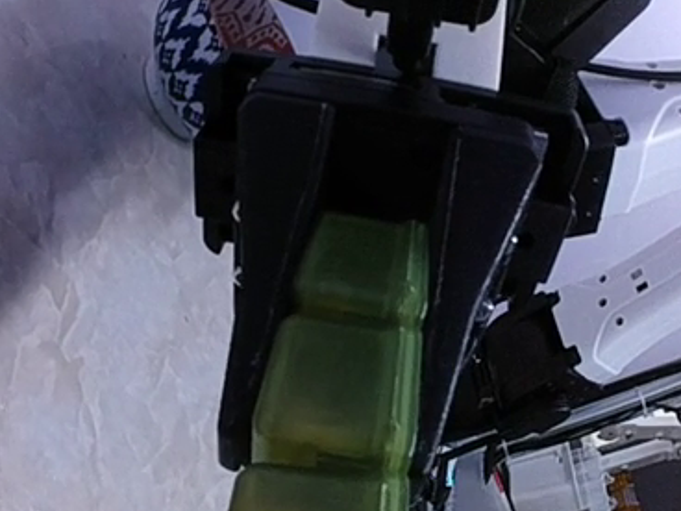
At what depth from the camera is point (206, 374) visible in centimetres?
26.5

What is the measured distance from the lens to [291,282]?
0.389 feet

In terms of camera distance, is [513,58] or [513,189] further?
[513,58]

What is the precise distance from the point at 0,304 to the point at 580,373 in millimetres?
371

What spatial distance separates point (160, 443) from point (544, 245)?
0.14m

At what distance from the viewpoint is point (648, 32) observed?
1.825 feet

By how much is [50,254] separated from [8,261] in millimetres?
21

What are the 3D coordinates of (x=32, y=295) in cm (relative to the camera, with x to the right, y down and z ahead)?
(-9.3, 1.3, 18.3)

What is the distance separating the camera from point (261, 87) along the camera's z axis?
14.6cm

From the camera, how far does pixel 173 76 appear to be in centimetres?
27.3

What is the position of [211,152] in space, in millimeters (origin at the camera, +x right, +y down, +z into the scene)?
(-32, -26, 161)

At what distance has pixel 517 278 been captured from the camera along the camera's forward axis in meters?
0.18

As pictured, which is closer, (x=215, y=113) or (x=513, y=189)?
(x=513, y=189)

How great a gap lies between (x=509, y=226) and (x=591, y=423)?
70.0 cm

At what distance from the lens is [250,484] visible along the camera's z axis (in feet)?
0.28

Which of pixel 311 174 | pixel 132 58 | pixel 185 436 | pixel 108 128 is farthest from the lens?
pixel 132 58

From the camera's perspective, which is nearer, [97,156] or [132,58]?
[97,156]

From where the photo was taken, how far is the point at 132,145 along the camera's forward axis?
0.883 feet

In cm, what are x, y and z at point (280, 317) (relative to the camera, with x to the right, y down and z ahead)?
(-1.1, 1.1, 11.7)

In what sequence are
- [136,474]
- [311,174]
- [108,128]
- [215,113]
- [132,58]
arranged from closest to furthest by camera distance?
[311,174] → [215,113] → [136,474] → [108,128] → [132,58]

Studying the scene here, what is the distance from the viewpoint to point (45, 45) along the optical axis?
22.9 centimetres

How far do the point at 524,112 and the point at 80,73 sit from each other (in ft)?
0.59
